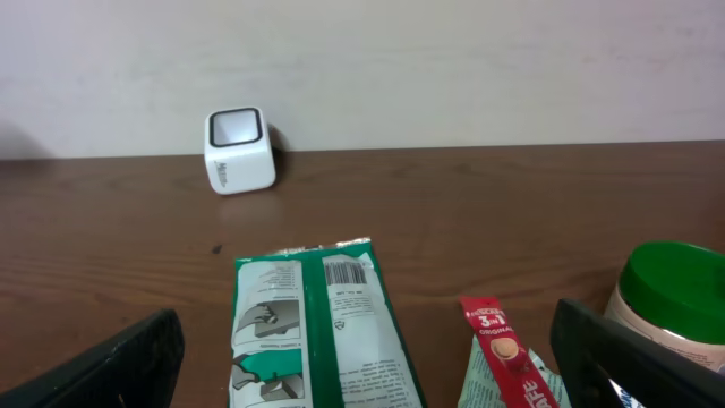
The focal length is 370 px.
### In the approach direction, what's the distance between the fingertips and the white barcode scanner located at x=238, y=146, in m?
0.40 metres.

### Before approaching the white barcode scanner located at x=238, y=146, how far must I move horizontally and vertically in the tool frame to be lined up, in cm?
16 centimetres to the left; 6 centimetres down.

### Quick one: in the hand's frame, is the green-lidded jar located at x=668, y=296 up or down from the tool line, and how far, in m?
0.06 metres down.

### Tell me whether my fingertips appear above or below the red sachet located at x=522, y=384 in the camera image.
Above.

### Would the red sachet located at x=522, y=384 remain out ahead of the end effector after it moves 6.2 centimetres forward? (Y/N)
Y.

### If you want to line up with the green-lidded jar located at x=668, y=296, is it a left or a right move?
Right.

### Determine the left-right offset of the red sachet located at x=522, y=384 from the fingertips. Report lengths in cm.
10 centimetres to the right.

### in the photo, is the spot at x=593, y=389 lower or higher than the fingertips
Lower.

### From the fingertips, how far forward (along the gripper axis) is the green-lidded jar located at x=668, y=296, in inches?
4 inches.

